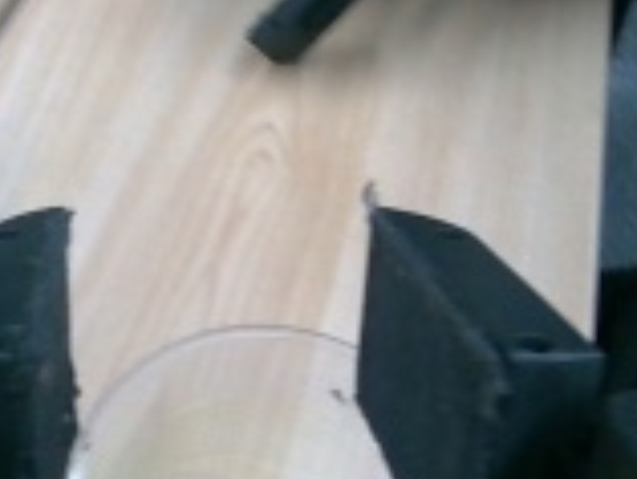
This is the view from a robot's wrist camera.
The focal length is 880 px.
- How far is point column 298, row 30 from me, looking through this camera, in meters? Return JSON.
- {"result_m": 0.328}
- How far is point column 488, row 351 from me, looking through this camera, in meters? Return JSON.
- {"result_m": 0.085}
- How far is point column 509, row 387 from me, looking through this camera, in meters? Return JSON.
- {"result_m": 0.083}
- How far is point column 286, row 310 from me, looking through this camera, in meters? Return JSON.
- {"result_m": 0.278}
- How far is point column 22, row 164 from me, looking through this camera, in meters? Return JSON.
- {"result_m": 0.294}
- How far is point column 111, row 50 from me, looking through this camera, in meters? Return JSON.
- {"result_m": 0.335}
